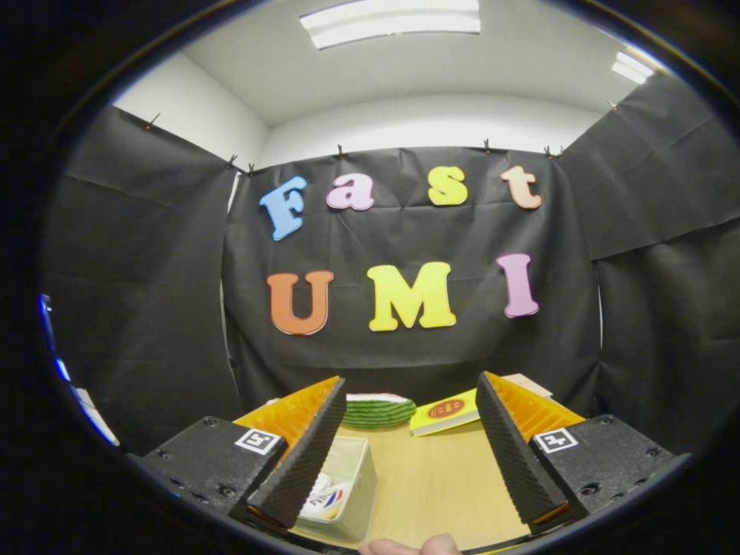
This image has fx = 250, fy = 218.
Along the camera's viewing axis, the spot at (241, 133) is 132.7cm out.
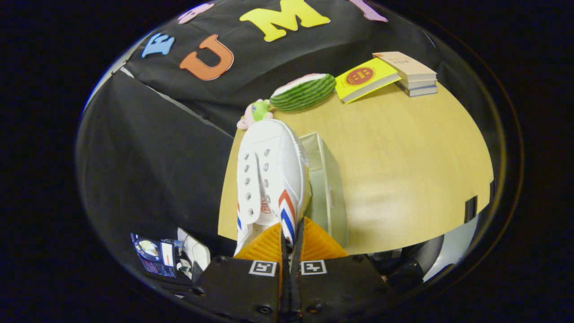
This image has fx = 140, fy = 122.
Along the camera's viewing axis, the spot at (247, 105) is 78.6cm out.
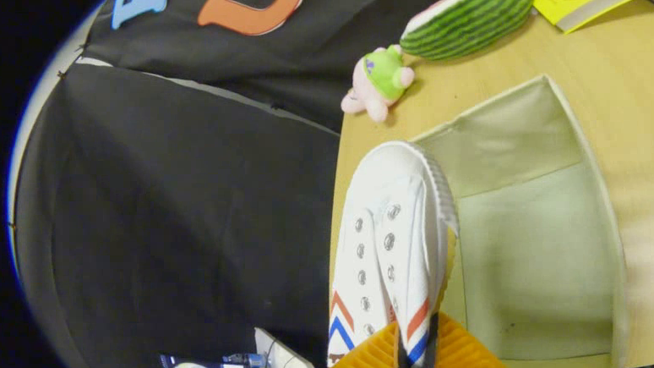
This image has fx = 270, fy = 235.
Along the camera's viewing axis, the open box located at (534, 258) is 23.6cm out.
